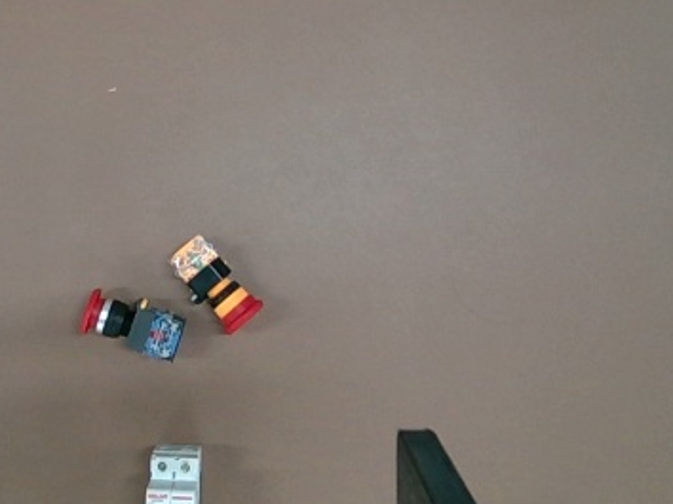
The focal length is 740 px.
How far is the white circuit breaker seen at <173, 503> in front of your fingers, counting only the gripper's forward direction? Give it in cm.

33.8 cm forward.

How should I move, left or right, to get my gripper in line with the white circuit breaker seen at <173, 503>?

Confirmed: left.

